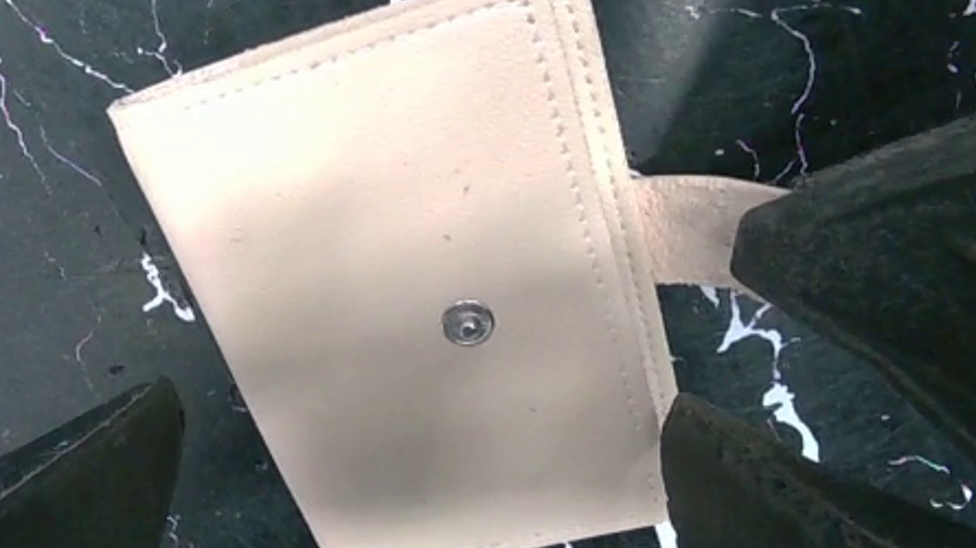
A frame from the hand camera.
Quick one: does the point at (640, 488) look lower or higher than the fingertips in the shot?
lower
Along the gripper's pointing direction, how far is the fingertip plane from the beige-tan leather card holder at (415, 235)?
approximately 0.6 in
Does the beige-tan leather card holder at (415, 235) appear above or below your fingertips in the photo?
above
